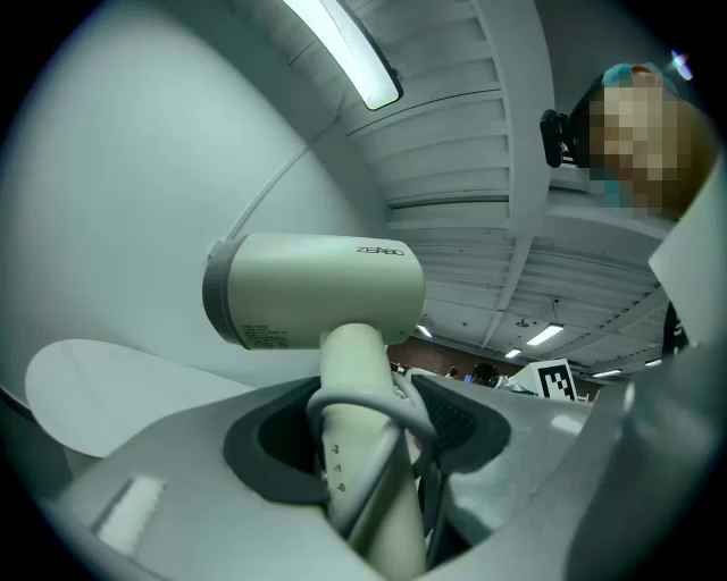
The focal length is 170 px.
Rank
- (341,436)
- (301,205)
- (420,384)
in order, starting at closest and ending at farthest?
(341,436), (420,384), (301,205)

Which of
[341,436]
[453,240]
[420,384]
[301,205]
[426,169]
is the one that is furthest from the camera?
[453,240]

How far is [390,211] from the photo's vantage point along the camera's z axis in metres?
1.639

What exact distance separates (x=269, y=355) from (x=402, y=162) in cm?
164.8

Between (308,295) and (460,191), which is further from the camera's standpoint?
(460,191)

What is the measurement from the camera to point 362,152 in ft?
3.870

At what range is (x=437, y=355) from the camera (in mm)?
4750

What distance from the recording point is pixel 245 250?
0.101 m

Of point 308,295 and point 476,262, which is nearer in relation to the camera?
point 308,295

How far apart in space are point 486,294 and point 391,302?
8.465ft

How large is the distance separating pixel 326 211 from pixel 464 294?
220.7cm

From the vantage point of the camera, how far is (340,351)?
9.7 cm

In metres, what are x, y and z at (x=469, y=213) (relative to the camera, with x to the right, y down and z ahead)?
(0.875, -0.641, 1.228)

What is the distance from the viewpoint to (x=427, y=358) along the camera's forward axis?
15.892 feet

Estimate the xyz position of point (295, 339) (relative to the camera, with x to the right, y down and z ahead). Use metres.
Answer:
(-0.045, 0.033, 0.107)

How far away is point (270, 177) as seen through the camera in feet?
2.476

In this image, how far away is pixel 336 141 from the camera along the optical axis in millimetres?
1014

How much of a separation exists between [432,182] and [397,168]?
12.02 inches

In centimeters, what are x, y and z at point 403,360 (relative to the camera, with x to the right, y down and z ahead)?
(123.4, 218.9, 508.3)

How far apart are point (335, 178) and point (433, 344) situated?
5.093m

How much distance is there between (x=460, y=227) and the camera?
4.140 ft

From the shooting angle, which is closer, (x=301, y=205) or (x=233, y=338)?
(x=233, y=338)

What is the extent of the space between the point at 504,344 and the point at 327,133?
188.84 inches
